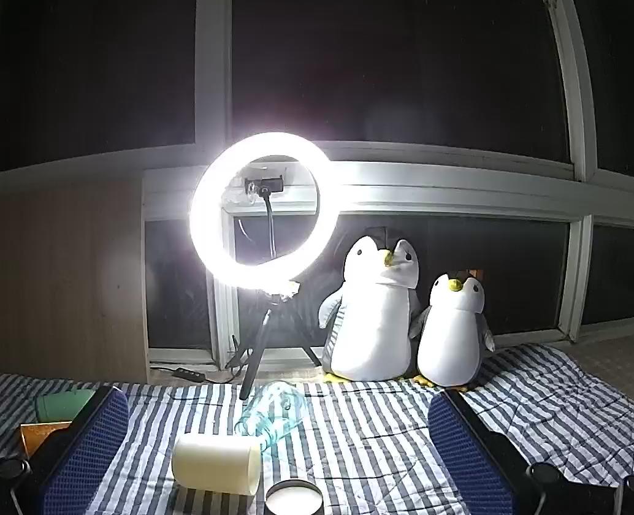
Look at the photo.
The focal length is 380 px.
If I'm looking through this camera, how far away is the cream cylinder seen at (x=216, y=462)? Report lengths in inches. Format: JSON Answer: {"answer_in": 14.8}
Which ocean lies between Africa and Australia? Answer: The Indian Ocean lies between Africa and Australia.
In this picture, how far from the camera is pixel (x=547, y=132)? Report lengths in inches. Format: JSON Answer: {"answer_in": 32.3}
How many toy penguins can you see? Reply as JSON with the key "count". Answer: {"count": 2}
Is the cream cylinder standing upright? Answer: No, it's on its side.
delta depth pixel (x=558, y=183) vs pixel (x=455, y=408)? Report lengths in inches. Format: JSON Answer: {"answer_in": 26.6}
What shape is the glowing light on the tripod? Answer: A round ring
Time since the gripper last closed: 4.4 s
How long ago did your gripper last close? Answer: My gripper last closed 4.4 seconds ago.
